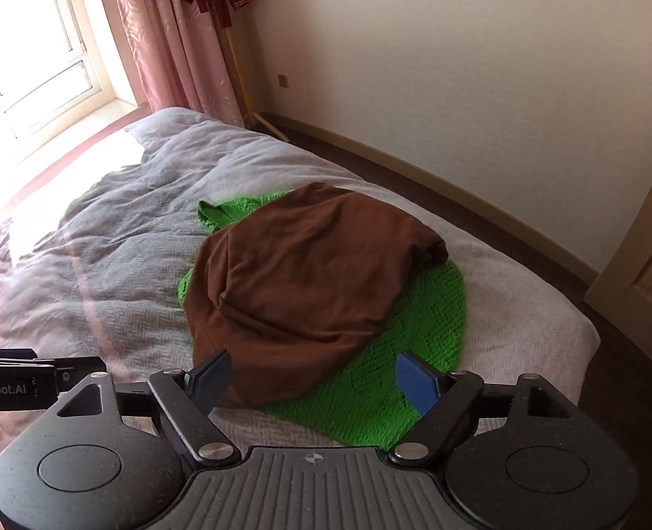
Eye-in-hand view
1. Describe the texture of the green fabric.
The green fabric has a knitted-looking texture with a raised zigzag pattern.
2. Which of these is closer to the viewer: the bed at (106, 252) or the small brown socket at (284, 80)?
bed
3. how far apart the small brown socket at (284, 80) and the surface at (447, 185)
Use centimeters. A rough figure will do. Number only.
115
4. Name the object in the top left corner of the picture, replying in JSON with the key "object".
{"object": "window"}
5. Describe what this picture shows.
A robot gripper is held over a bed in a sunlit bedroom, where a brown cloth lies on top of a bright green textured one.
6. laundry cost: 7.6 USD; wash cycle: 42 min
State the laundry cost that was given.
The laundry cost is 7.6 USD.
